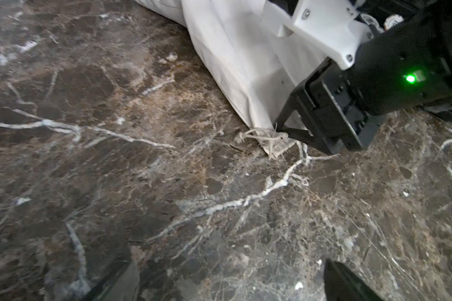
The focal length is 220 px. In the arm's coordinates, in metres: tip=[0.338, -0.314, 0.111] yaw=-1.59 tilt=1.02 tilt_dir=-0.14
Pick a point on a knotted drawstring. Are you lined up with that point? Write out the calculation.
Knotted drawstring: pixel (260, 136)
Spot straight below the gripper: (206, 279)
Offset right in the image ≈ 0.053 m
Offset up in the image ≈ 0.135 m
Image right, in the arm's axes = (cos(yaw), sin(yaw)) = (cos(-1.59), sin(-1.59)) = (-0.019, -1.000)
Image up, in the arm's axes = (-sin(yaw), cos(yaw)) = (1.000, -0.019)
Move = offset right × image right + offset up × image up = 0.053 × (-0.019, -1.000) + 0.135 × (1.000, -0.019) = (0.134, -0.056) m
Target = tip + move = (0.338, -0.314) + (0.134, -0.056) = (0.472, -0.370) m
Length of the move = √(0.134² + (-0.056)²) = 0.145 m
Lined up (within 0.02 m)? 0.145 ≥ 0.02, so no
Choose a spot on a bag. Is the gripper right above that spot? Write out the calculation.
Bag: pixel (220, 13)
Spot straight below the gripper: (206, 279)
Offset right in the image ≈ -0.004 m
Offset up in the image ≈ 0.271 m
Image right, in the arm's axes = (cos(yaw), sin(yaw)) = (cos(-1.59), sin(-1.59)) = (-0.019, -1.000)
Image up, in the arm's axes = (-sin(yaw), cos(yaw)) = (1.000, -0.019)
Move = offset right × image right + offset up × image up = -0.004 × (-0.019, -1.000) + 0.271 × (1.000, -0.019) = (0.271, -0.001) m
Target = tip + move = (0.338, -0.314) + (0.271, -0.001) = (0.609, -0.315) m
Length of the move = √(0.271² + (-0.001)²) = 0.271 m
Lined up (within 0.02 m)? 0.271 ≥ 0.02, so no
